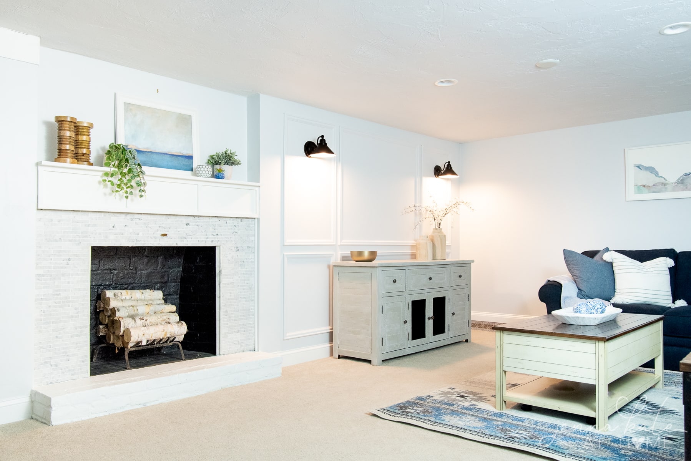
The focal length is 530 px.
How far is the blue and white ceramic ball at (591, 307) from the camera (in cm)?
315.8
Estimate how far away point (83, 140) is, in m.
3.40
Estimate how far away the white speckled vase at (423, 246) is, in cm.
555.5
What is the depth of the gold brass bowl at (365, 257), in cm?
482.4
